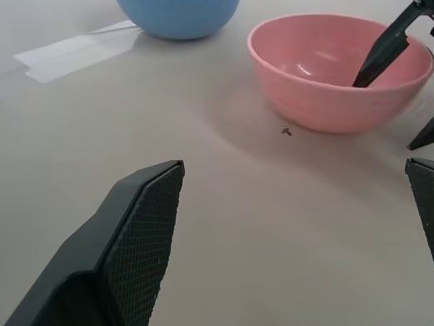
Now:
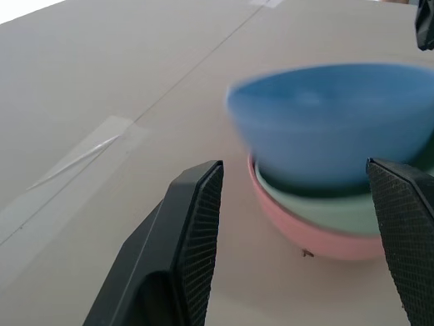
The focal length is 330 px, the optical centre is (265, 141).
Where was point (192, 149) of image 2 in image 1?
[223, 44]
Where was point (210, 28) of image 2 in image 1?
out of view
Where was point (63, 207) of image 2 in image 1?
[102, 53]
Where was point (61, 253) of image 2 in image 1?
[87, 80]
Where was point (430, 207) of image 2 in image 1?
on the gripper
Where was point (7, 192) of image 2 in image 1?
[66, 34]
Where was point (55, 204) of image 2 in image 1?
[97, 50]
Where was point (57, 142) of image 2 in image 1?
[117, 13]
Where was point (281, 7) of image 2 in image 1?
out of view
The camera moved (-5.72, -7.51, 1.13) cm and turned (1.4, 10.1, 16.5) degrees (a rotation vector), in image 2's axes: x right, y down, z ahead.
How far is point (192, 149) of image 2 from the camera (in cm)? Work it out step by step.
In image 1: (223, 44)
Lens distortion: small
With the camera's turn undone = (223, 44) rotated by (-1.4, -10.1, -16.5) degrees = (137, 73)
Parallax in y = 73 - 149 = -76 px
Pixels from centre = 73 - 141 = -68 px
Depth = (focal length * move down - pixels from centre * move ahead) / parallax = (330 * (-7.51) - (-68) * 1.13) / (-76) = (-2478.3 - (-76.84)) / (-76) = -2401.46 / (-76) = 31.6 cm
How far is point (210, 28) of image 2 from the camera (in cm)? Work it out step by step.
In image 1: out of view, so can't triangulate
Depth by eye ≈ 53.8 cm
